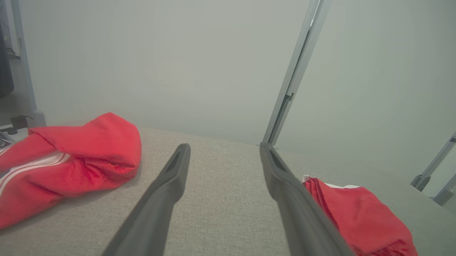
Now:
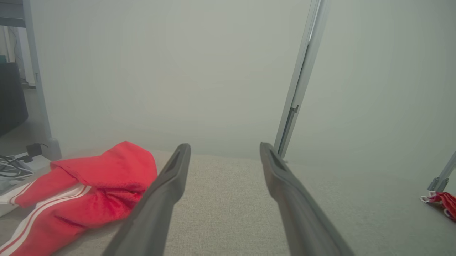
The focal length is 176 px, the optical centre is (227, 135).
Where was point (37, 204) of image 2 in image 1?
[12, 169]
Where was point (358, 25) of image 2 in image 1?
[361, 14]
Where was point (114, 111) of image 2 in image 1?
[103, 85]
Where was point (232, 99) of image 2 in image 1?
[227, 81]
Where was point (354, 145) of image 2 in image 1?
[344, 137]
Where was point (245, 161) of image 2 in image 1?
[235, 144]
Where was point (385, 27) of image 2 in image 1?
[387, 19]
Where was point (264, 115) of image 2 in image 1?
[258, 101]
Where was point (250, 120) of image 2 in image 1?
[244, 104]
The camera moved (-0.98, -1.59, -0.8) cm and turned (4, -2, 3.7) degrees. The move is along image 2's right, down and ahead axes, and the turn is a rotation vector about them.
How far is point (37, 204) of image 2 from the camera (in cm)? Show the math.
Same point in image 1: (12, 169)
Lens distortion: too large to triangulate
Depth ~ 21.4 cm
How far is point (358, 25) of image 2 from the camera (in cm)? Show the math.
Same point in image 1: (361, 14)
Lens distortion: too large to triangulate
Depth ~ 63.8 cm
